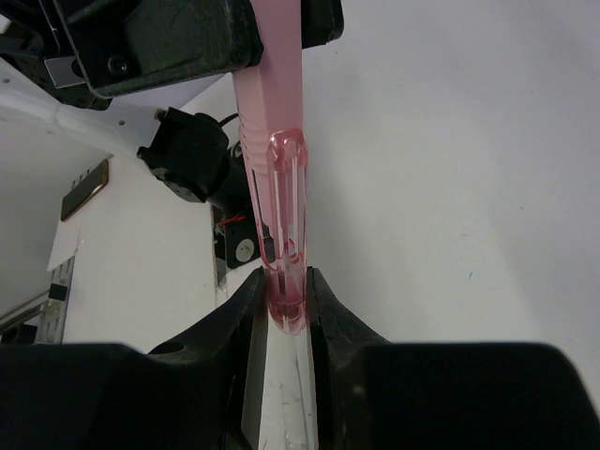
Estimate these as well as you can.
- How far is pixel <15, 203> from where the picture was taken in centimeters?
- 91 centimetres.
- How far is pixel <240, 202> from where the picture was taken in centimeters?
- 46 centimetres.
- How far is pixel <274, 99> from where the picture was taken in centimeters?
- 8 centimetres.
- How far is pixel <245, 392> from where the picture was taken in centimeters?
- 8 centimetres.
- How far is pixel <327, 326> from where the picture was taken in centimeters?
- 9 centimetres.
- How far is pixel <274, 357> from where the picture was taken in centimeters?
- 38 centimetres.
